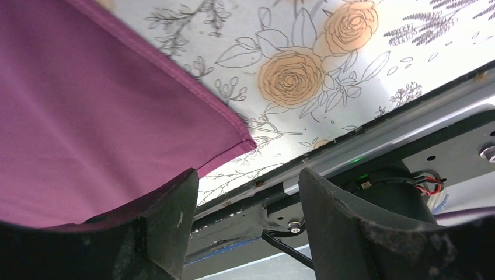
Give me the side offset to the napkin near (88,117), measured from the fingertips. left by 4.2 in
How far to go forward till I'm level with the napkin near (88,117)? roughly 1.5 in
